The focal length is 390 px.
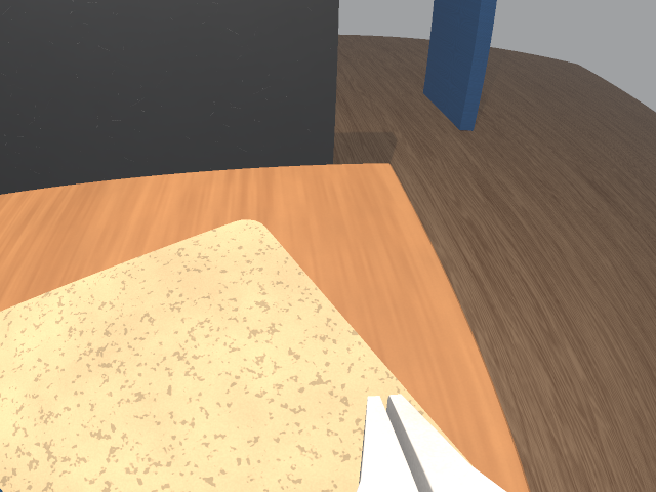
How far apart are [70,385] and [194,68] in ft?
1.466

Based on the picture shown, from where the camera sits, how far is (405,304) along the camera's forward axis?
0.179 m

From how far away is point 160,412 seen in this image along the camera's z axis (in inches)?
5.06

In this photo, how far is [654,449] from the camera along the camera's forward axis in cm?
74.1

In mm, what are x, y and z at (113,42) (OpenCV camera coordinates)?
(-273, -268, 411)

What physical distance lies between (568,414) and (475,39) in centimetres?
174.8

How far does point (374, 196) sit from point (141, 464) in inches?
7.67

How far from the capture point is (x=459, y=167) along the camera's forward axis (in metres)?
1.767

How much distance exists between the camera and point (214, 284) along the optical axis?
17.9 centimetres

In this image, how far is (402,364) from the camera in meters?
0.155

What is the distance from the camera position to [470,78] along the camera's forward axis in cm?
189.0

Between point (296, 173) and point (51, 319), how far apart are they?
0.576 ft

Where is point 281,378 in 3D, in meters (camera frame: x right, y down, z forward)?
(-0.017, 0.051, 0.145)

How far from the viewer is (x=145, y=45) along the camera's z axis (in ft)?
1.395

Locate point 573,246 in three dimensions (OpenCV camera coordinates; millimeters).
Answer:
(990, 2, 1378)

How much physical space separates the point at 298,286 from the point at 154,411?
0.280 ft

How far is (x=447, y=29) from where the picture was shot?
2.018m
